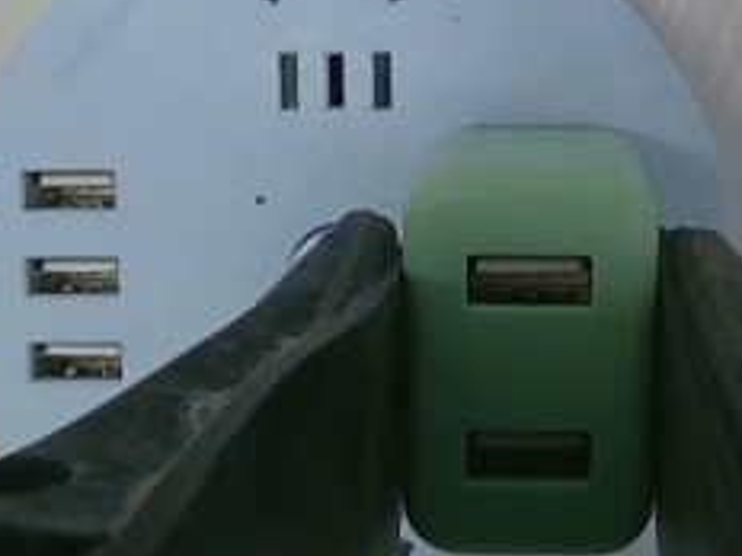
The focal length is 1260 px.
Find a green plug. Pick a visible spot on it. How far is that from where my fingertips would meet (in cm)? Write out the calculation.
Where the fingertips would meet: pixel (533, 250), depth ≈ 14.9 cm
Green plug: pixel (532, 333), depth ≈ 12.4 cm
Forward = object depth − fingertip depth = 12.4 − 14.9 = -2.5 cm
Right of the fingertips ≈ 0.0 cm
Down from the fingertips ≈ 0.5 cm
Distance = √(forward² + right² + down²) = √((-2.5)² + 0.0² + 0.5²) = 2.5 cm
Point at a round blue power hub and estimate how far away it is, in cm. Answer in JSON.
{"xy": [180, 135], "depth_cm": 17.1}
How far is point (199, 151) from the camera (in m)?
0.17
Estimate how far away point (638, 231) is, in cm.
12.5
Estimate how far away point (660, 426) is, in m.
0.13
